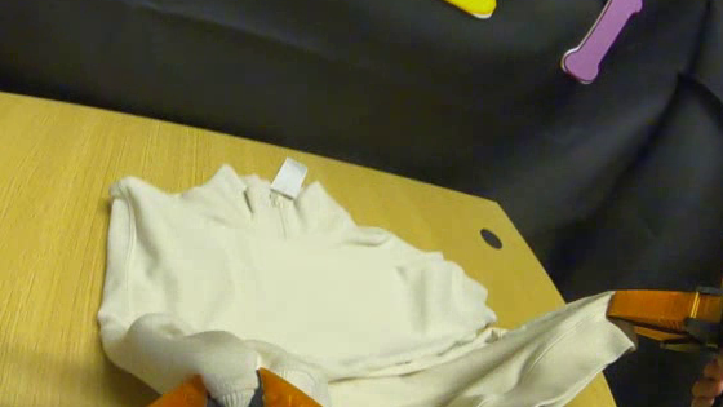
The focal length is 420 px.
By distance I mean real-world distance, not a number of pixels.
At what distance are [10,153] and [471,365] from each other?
1.743ft

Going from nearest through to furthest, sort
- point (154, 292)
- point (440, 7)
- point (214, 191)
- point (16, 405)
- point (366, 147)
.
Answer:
1. point (16, 405)
2. point (154, 292)
3. point (214, 191)
4. point (440, 7)
5. point (366, 147)

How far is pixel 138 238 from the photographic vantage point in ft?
1.013

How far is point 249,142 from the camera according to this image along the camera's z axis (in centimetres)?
58.8

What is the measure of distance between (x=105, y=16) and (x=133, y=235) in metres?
0.340

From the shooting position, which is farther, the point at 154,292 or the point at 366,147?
the point at 366,147

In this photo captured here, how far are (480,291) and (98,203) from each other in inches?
18.28

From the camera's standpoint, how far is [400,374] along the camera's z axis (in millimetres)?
351

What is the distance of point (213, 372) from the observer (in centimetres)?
12.6

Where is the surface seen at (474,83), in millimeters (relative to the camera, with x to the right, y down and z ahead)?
(201, -223, 656)

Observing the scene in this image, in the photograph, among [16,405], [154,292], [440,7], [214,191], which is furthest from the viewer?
[440,7]

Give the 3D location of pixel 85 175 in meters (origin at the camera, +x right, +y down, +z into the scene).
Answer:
(-0.289, -0.036, 0.366)

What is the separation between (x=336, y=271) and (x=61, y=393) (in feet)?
0.974

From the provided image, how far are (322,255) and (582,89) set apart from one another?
0.682 m

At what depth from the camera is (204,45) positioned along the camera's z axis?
0.479 m

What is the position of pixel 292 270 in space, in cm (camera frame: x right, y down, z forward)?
(-6.7, 7.6, 40.0)

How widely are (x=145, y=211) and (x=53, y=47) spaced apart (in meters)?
0.330

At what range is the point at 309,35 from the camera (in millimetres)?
520

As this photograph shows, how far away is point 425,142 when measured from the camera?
0.721m

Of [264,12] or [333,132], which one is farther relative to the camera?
[333,132]

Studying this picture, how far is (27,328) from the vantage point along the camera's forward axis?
0.213 metres

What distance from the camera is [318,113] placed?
0.614 meters

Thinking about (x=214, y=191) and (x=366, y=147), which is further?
(x=366, y=147)
